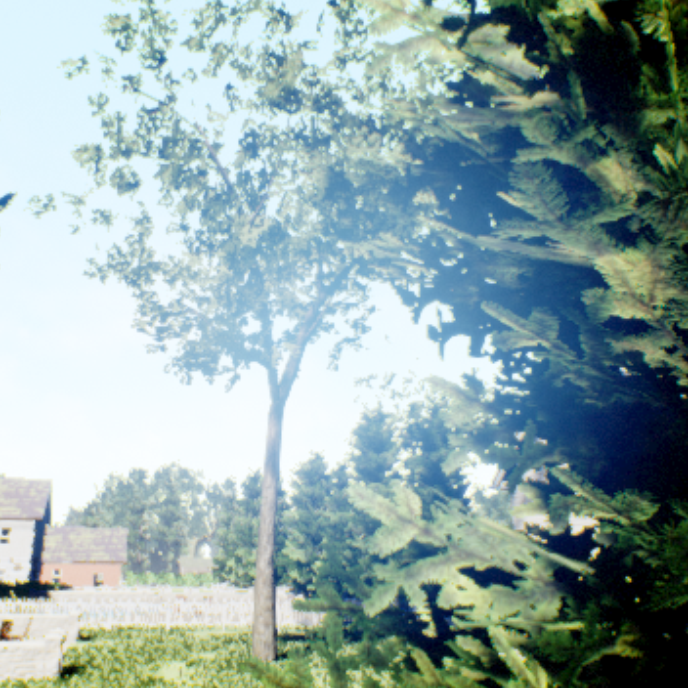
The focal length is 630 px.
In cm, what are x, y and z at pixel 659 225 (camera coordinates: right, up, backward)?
(96, 37, -212)

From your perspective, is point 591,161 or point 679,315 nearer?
point 679,315

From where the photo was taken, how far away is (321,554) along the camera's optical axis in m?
50.1

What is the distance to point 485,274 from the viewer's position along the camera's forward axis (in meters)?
3.42

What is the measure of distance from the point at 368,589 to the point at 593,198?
2.28 m

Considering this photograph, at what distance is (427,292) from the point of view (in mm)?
3677

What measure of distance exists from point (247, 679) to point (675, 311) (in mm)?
16727

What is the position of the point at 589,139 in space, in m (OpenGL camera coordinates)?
(1.04, 0.89, -2.90)

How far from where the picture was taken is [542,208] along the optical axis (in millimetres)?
2256

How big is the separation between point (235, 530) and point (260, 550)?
193 ft

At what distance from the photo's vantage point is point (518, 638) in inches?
122

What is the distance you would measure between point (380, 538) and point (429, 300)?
135 centimetres

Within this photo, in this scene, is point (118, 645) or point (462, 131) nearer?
point (462, 131)

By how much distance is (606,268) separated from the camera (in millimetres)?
2348

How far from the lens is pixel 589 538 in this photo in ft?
11.7

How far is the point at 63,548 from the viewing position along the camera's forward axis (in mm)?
75124

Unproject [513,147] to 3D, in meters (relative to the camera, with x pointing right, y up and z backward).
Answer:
(0.89, 1.07, -3.59)

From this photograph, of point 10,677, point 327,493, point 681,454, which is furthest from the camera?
point 327,493

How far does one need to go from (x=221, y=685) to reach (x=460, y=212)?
1467 cm

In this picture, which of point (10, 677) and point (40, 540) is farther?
point (40, 540)

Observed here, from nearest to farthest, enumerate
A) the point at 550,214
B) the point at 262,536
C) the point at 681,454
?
the point at 550,214, the point at 681,454, the point at 262,536

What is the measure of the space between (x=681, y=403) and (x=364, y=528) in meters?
41.3

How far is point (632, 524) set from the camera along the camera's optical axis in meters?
2.18
